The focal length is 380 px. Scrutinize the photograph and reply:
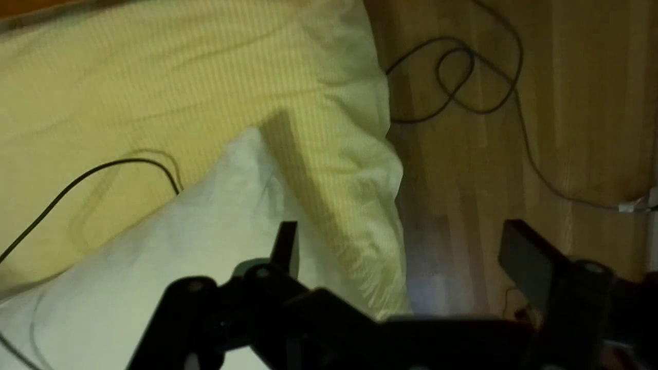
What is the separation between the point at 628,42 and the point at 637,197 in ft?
1.820

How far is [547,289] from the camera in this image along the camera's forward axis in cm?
12.8

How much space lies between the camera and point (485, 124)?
50.02 inches

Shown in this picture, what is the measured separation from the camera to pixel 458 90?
1227mm

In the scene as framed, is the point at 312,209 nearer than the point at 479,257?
Yes

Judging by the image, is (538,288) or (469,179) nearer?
(538,288)

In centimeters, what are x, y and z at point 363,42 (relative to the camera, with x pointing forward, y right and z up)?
(59.5, 4.9, 22.9)

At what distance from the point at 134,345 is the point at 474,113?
1.161 meters

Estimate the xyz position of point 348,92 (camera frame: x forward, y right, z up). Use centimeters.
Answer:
(53.7, 2.3, 13.5)

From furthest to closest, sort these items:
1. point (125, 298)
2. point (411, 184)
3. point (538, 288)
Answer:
point (411, 184)
point (125, 298)
point (538, 288)

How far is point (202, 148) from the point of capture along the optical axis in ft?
1.626

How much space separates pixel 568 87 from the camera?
1.209 metres

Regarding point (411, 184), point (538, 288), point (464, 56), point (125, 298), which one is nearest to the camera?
point (538, 288)

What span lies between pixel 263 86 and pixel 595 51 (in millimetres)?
1162

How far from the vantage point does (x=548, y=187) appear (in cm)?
135.6

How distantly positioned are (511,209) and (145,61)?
1.315m

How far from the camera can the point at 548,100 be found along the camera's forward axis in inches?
48.38

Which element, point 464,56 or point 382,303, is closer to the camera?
point 382,303

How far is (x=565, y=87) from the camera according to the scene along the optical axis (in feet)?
3.968

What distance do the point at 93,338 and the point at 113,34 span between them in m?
0.363

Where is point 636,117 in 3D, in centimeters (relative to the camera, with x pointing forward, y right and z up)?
(123.6, 99.7, 22.9)

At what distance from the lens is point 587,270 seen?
0.116 meters

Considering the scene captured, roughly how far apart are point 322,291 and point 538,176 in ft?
4.744
